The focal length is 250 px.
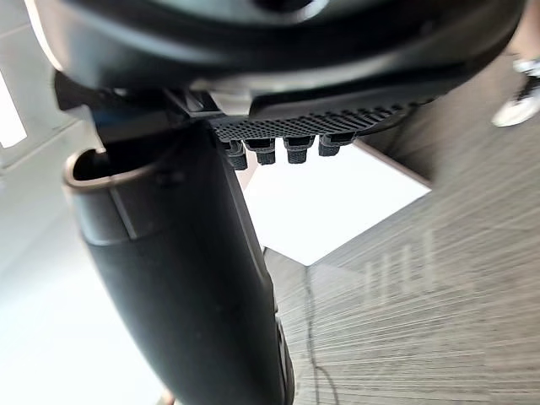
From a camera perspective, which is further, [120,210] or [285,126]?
[285,126]

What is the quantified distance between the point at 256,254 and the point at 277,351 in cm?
3.5

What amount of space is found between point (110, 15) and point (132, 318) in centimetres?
6.2

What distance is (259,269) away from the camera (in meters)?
0.078

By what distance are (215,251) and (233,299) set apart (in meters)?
0.015

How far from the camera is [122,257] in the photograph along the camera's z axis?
5.3cm

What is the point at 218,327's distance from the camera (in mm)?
66

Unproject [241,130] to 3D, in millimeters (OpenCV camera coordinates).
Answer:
(-10, -23, 77)

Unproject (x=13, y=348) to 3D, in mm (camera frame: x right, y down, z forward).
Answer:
(-1465, 795, 1392)

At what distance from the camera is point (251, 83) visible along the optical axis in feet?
0.175

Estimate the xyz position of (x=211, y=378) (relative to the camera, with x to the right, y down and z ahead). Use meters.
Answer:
(-0.017, 0.047, 0.070)

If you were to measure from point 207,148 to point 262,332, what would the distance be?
0.183ft

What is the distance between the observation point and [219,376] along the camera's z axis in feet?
0.232

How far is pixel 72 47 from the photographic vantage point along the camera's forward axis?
0.048 metres

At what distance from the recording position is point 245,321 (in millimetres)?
72

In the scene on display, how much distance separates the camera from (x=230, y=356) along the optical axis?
7.0 centimetres

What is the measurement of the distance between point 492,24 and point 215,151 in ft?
0.196

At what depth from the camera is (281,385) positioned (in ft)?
0.298

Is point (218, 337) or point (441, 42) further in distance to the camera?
point (218, 337)

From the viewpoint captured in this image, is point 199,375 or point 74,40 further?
point 199,375
